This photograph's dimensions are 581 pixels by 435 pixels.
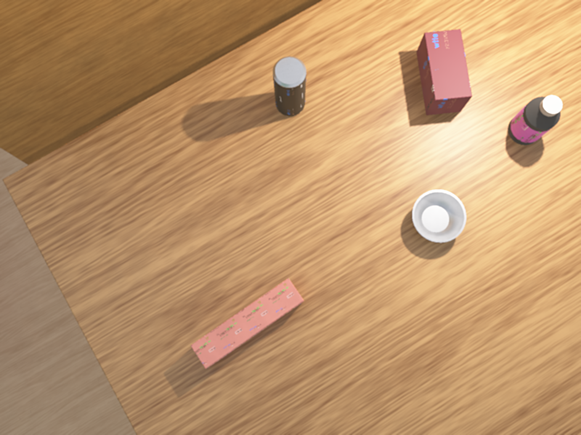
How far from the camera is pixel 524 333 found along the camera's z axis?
3.179ft

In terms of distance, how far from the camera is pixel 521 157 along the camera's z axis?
1.026 metres

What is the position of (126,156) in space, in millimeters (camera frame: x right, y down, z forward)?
(-290, -108, 1035)

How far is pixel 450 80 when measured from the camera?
980 mm

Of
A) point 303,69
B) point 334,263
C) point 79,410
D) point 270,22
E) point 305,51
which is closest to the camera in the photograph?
point 303,69

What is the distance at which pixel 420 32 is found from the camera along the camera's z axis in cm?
107.4

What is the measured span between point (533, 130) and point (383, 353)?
0.442 meters

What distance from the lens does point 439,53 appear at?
0.989m

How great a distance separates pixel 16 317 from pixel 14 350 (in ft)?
0.340

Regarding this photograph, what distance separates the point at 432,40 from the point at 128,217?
60.2 centimetres

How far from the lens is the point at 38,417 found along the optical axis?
1.846 metres

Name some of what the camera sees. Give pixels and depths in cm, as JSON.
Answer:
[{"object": "box", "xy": [444, 72], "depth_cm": 98.3}, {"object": "can", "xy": [290, 85], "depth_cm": 91.6}]

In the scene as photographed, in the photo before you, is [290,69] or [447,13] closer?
[290,69]

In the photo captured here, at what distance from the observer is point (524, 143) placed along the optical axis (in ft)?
3.348

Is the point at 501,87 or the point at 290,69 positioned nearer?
the point at 290,69

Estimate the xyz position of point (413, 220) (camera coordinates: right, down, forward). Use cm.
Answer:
(20.5, 0.5, 97.5)

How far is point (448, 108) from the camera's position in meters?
1.019

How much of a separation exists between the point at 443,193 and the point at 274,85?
1.100ft
